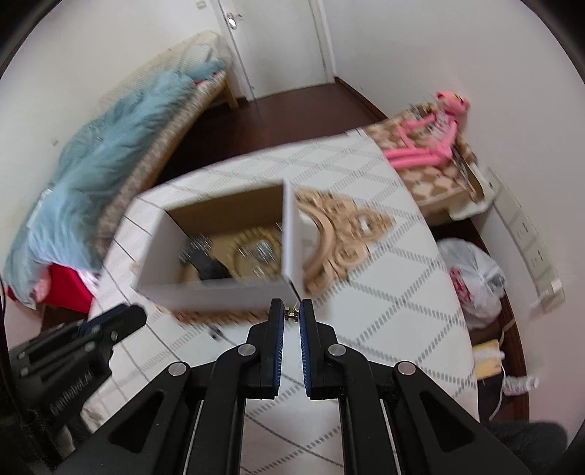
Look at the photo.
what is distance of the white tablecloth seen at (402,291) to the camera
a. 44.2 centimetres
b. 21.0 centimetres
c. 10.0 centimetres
b.

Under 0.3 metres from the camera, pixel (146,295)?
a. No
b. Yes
b.

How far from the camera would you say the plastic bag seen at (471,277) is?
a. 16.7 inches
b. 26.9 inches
a.

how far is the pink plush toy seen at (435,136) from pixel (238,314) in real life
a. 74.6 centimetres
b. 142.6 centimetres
a.

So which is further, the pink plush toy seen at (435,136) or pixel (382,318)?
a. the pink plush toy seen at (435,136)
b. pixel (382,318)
a.

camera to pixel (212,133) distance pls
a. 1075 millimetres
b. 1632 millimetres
b.

